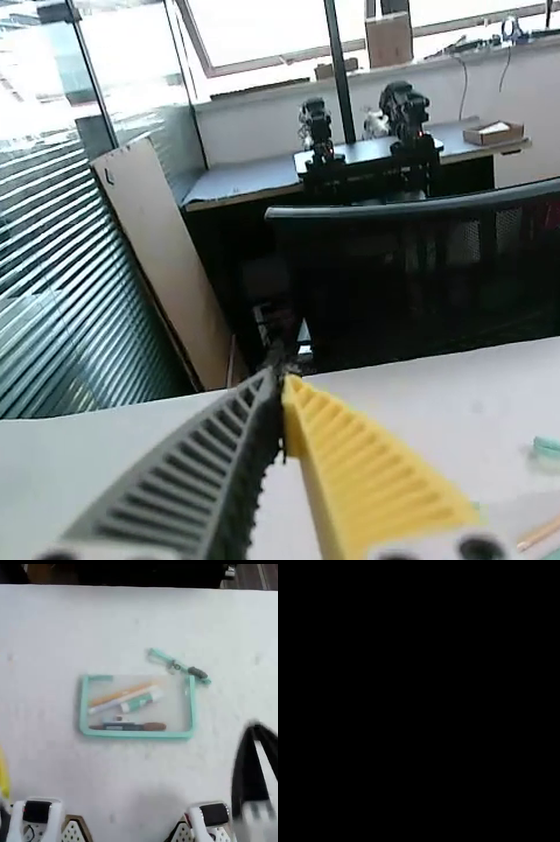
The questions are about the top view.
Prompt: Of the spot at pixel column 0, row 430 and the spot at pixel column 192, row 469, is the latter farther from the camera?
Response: No

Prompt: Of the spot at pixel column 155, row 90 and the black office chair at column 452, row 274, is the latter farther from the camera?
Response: No

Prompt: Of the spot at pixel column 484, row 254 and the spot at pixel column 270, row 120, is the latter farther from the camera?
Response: Yes

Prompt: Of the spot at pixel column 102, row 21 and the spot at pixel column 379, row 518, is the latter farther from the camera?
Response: No

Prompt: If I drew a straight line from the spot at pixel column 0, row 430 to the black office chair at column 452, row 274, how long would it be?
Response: 65.1 centimeters

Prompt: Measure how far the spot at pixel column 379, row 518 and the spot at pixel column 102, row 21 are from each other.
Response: 153.9 centimeters

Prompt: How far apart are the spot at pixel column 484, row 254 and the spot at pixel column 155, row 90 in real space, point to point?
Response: 133.1 centimeters

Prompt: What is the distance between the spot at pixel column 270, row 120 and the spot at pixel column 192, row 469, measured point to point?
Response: 212.2 centimeters

